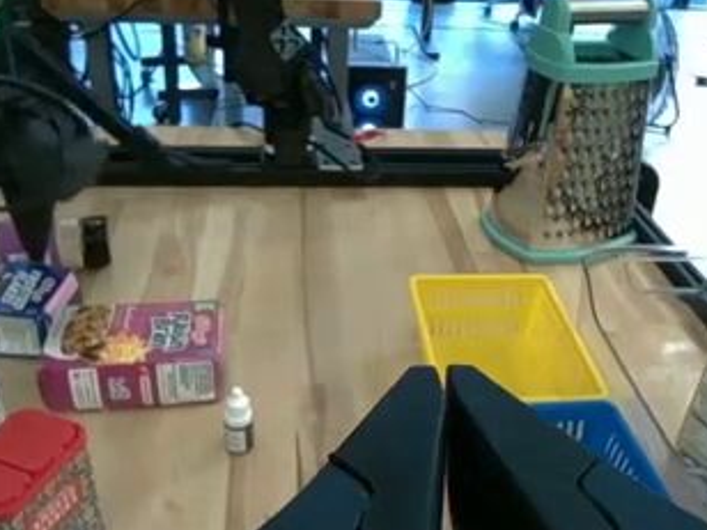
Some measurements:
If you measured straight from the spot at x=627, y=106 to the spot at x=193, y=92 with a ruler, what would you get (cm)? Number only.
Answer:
258.5
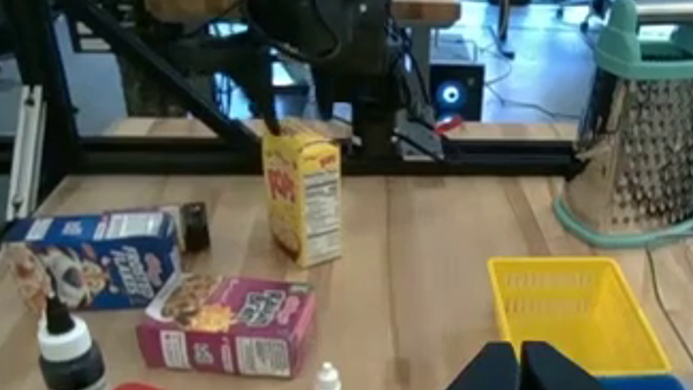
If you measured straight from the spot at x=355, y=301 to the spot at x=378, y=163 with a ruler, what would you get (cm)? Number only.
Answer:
27.0
